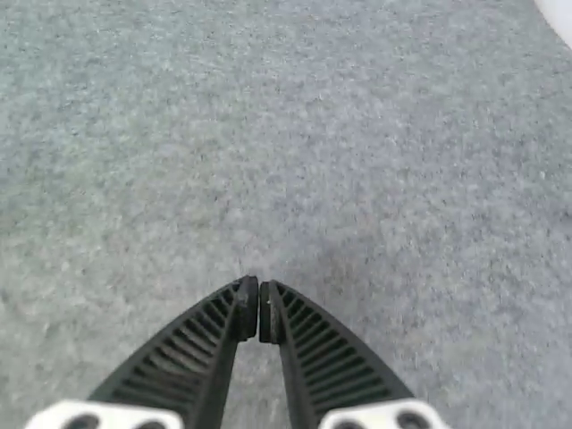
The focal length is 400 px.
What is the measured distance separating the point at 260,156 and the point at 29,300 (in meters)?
0.16

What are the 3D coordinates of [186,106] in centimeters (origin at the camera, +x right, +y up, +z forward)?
(-6.9, 7.6, 29.6)

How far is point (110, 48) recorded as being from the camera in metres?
0.32

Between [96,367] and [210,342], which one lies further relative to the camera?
[96,367]

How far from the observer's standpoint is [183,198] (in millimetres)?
263

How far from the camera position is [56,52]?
0.32 metres

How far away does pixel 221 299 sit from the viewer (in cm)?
11.8

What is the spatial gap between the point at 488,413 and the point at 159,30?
0.35m

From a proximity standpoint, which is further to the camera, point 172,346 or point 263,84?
point 263,84

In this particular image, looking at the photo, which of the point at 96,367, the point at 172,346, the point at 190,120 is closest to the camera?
the point at 172,346

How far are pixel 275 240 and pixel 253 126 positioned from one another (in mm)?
90

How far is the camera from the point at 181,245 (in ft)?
0.81

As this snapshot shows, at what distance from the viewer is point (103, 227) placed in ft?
0.82

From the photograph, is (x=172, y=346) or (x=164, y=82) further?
(x=164, y=82)

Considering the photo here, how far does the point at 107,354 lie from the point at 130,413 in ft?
0.55

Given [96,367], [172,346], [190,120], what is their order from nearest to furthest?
[172,346] < [96,367] < [190,120]

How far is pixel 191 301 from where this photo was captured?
233 mm

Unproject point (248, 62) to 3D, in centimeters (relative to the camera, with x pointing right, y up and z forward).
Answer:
(-2.6, 11.6, 31.8)

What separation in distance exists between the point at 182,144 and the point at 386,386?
234 mm

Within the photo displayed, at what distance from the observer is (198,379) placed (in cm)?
8.7

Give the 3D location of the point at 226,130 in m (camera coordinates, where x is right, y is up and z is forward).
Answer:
(-0.039, 0.057, 0.289)

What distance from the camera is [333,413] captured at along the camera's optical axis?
0.246ft

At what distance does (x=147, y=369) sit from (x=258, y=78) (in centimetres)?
26.2
